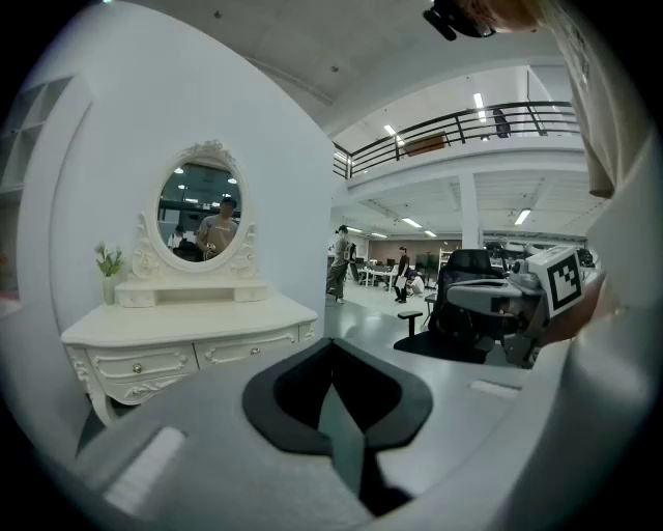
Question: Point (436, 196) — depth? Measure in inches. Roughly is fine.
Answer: Point (436, 196) sits about 124in away.

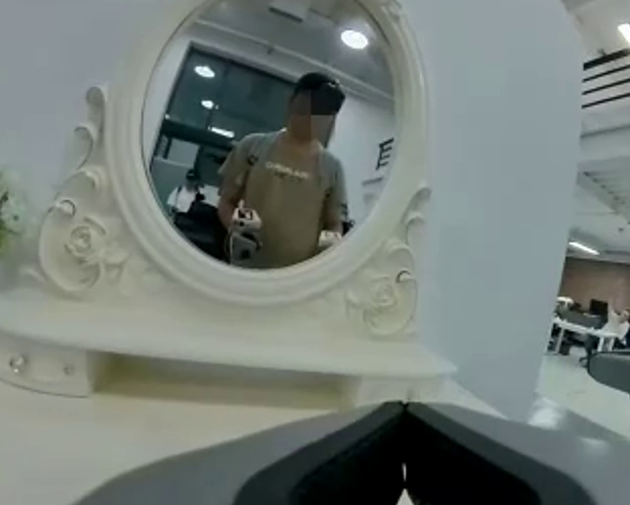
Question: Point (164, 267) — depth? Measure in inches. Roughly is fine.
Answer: Point (164, 267) sits about 19in away.

